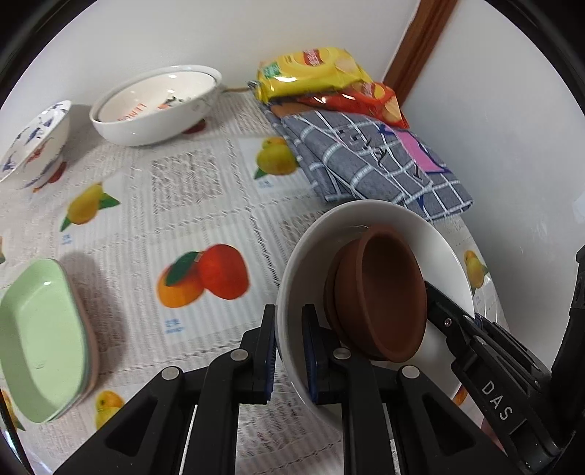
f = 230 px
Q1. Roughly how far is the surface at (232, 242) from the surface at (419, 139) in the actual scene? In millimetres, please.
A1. roughly 359 millimetres

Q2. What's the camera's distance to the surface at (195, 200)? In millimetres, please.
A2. roughly 213 millimetres

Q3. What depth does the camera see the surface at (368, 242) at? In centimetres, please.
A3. roughly 10.3 centimetres

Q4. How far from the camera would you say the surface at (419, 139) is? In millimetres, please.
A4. roughly 312 millimetres

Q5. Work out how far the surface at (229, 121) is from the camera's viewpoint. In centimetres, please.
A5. roughly 28.1 centimetres

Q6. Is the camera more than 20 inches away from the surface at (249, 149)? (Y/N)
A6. N

